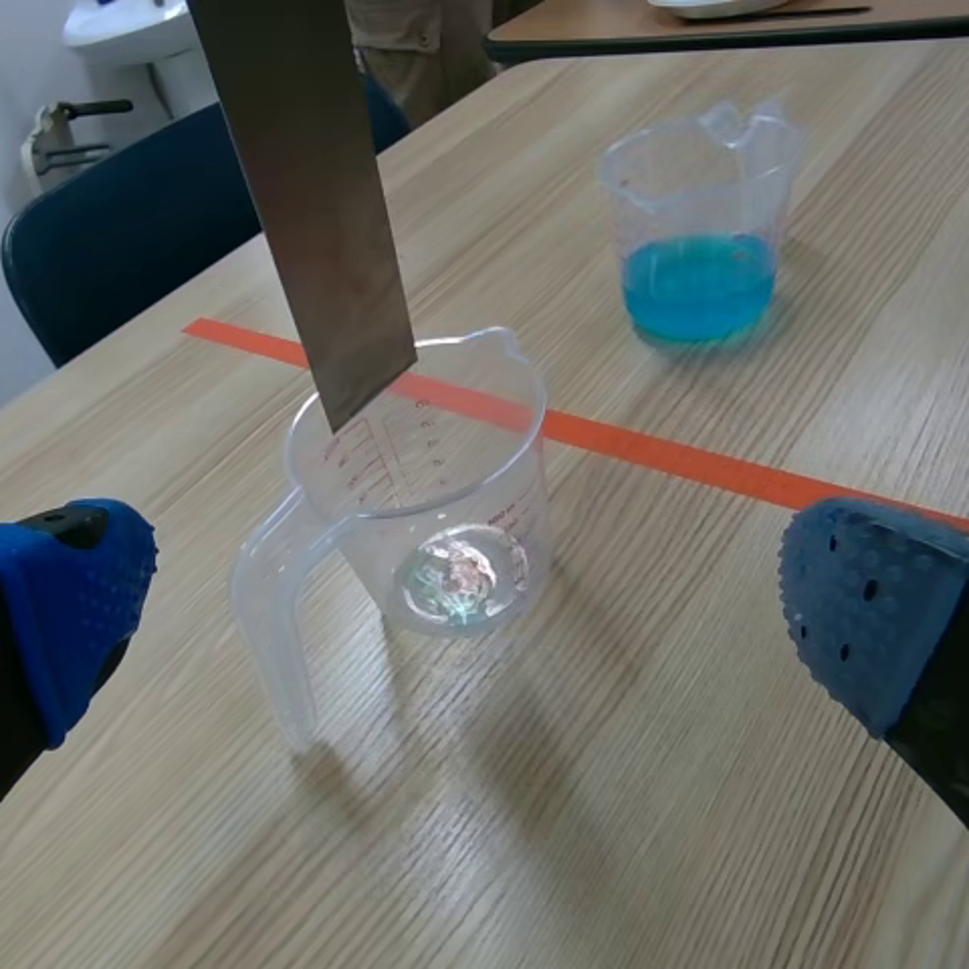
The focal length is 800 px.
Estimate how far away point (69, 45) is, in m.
2.14
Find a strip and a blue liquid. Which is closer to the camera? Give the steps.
Strip: at (737, 475), depth ≈ 33.5 cm
Blue liquid: at (693, 287), depth ≈ 38.5 cm
Depths: 33.5 < 38.5
Closer: strip
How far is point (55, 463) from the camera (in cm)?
48.7
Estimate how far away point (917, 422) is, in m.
0.33
